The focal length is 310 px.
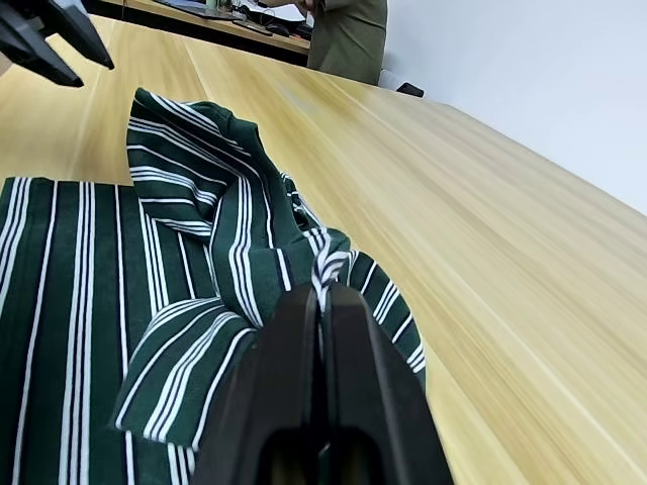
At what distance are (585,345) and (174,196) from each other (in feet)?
1.13

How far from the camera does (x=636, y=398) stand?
22.4 cm

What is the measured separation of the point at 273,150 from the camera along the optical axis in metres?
0.39

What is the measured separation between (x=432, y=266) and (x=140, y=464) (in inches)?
9.96

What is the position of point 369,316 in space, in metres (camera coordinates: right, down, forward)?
(0.012, 0.014, 0.076)

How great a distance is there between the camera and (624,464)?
0.18 meters

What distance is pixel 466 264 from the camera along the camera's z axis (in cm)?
30.4

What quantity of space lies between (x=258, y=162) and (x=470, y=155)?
20.62 inches

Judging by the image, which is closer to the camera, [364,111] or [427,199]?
[427,199]

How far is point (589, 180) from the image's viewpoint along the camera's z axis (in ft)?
2.25

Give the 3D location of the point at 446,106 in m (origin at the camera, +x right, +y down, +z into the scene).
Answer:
(0.374, -0.470, 0.931)

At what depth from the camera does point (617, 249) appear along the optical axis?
0.43m

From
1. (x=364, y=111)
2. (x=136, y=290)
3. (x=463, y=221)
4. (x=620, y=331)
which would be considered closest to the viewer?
(x=136, y=290)

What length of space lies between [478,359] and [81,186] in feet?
1.02

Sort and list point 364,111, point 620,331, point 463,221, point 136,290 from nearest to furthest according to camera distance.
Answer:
point 136,290
point 620,331
point 463,221
point 364,111

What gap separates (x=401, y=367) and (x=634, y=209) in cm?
84.1

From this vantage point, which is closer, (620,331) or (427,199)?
(620,331)

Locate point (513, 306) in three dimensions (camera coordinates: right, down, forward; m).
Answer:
(0.167, 0.040, 0.270)

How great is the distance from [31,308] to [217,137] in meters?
0.14

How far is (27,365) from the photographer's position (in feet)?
0.43

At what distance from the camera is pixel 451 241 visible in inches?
12.96

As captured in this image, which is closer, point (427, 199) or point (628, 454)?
point (628, 454)

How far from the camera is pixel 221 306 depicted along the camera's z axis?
0.555ft
